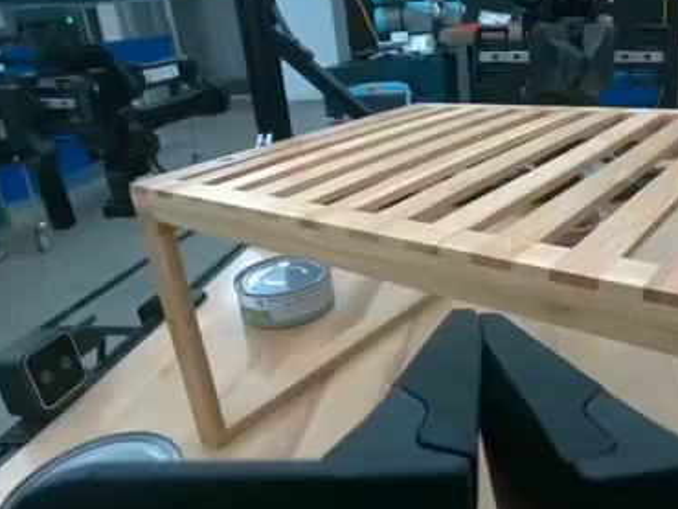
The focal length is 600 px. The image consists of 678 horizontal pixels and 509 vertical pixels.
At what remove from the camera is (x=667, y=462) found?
5.2cm

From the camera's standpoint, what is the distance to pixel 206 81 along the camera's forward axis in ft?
3.426

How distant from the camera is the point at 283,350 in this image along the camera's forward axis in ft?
1.592

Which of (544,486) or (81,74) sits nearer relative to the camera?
(544,486)

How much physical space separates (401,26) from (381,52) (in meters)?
0.153

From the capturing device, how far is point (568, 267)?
0.156m

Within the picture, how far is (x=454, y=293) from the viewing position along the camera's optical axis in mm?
187

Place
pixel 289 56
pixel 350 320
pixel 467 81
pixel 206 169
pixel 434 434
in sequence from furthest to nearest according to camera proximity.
pixel 467 81, pixel 289 56, pixel 350 320, pixel 206 169, pixel 434 434

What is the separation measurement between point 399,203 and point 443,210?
1.9 cm

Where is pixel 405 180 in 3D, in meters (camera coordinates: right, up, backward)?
(0.031, 0.034, -0.269)

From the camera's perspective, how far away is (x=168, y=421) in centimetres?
41.7

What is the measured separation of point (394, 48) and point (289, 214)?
8.767 feet

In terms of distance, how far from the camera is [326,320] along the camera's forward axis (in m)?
0.521

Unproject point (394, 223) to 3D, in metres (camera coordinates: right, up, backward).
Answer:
(0.020, 0.011, -0.214)

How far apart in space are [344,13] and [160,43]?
1.398 m

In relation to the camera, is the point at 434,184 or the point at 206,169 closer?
the point at 434,184

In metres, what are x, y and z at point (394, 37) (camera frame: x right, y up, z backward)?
(0.261, 1.018, -2.732)

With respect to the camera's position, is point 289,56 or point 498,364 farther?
point 289,56

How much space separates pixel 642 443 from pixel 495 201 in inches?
6.68

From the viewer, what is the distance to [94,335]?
0.508 m

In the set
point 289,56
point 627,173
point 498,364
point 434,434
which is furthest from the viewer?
point 289,56

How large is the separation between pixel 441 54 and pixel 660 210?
8.738ft

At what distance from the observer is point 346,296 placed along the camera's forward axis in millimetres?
555
